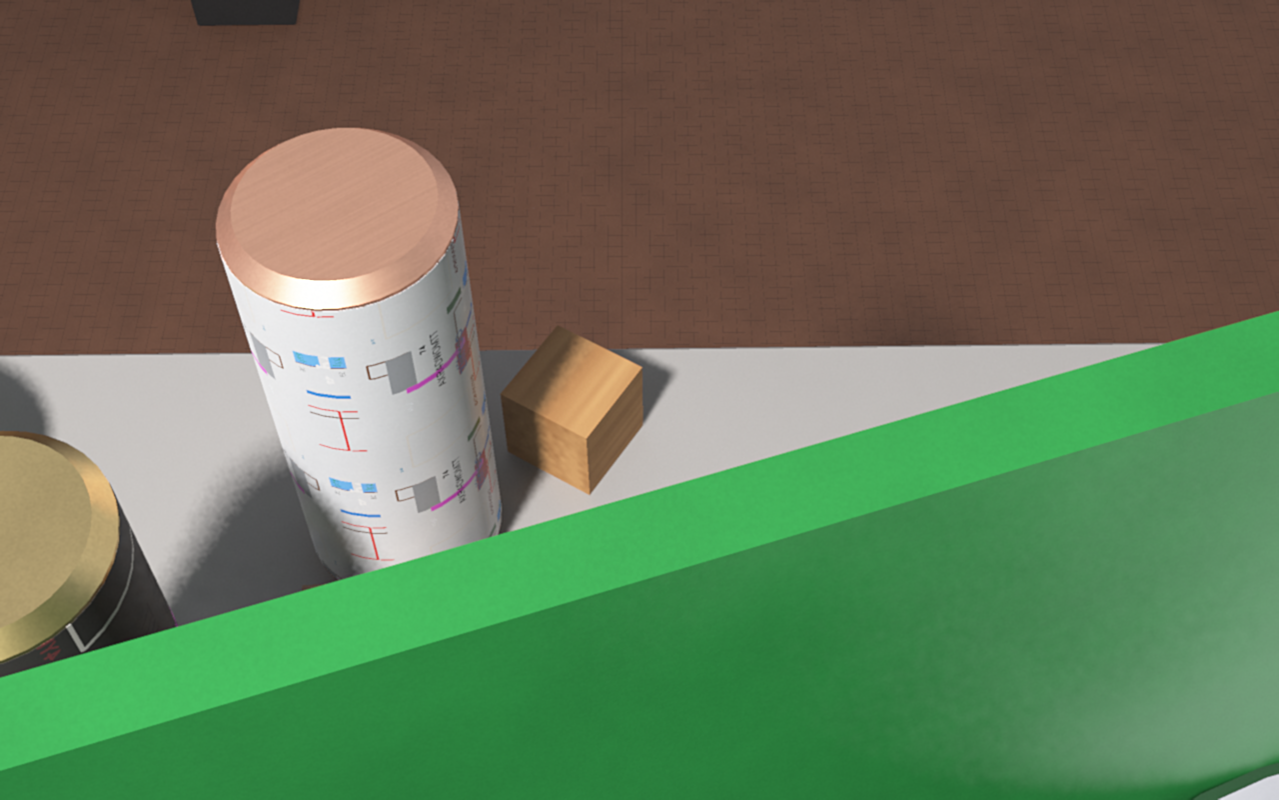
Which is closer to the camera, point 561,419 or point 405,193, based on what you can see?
point 405,193

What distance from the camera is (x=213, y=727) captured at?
0.21 m

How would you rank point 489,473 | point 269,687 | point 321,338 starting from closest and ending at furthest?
point 269,687
point 321,338
point 489,473

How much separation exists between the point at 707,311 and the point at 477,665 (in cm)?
138.7

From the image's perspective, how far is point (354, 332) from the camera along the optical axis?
364mm

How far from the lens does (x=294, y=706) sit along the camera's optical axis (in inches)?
8.30

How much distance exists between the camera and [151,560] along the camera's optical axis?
47.2cm

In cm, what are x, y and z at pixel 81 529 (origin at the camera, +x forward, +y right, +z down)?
(32.1, -10.6, 2.4)

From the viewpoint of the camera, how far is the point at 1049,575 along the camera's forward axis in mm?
254

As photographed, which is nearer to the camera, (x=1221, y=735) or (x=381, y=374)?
(x=1221, y=735)

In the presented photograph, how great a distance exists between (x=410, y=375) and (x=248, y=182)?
0.181ft

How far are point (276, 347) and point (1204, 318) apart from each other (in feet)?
4.46

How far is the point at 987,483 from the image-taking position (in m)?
0.22

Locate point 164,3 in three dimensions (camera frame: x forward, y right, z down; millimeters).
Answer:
(1857, -520, -434)

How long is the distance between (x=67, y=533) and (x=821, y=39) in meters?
1.58

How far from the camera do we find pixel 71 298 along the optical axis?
161.4 cm

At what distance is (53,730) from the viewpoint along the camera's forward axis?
203mm

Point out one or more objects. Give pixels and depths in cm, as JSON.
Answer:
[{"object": "can", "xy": [365, 343], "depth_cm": 36.8}]
